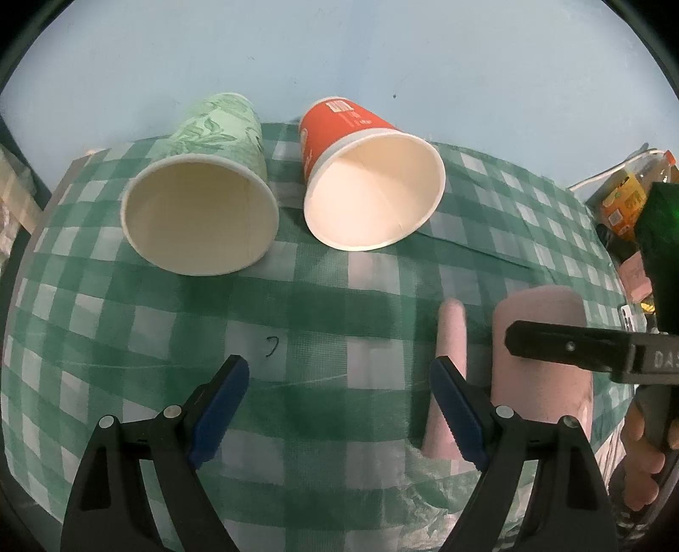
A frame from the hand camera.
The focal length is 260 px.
### Camera distance of the green-and-white checked cloth at [323, 305]? Use a full sentence.
The camera sees the green-and-white checked cloth at [323, 305] at a depth of 15.7 centimetres.

### Say which is nearer to the lens: the red paper cup at [368, 178] or the mug at [539, 360]. Use a full sentence.
Comparing the red paper cup at [368, 178] with the mug at [539, 360], the nearer to the camera is the mug.

### What's the camera's distance to pixel [461, 207]? Tell me briefly.
Measured from the camera, pixel [461, 207] is 22.2 centimetres away.

### What's the camera depth reading for pixel [312, 213]? Tell me briefly.
The picture puts pixel [312, 213] at a depth of 14.1 centimetres.

### What depth does the camera see pixel [286, 103] at? Use a full sentence.
From the look of it, pixel [286, 103] is 21.5 centimetres from the camera.

### Q: distance between pixel [312, 213] and the green-and-white checked cloth at [323, 305]? Use a full sentence.
The real-world distance between pixel [312, 213] and the green-and-white checked cloth at [323, 305] is approximately 5.4 centimetres.

### Tell me how far into the scene pixel [461, 345] sits, measured from the camera. Tell me briefly.
Looking through the camera, pixel [461, 345] is about 14.1 centimetres away.

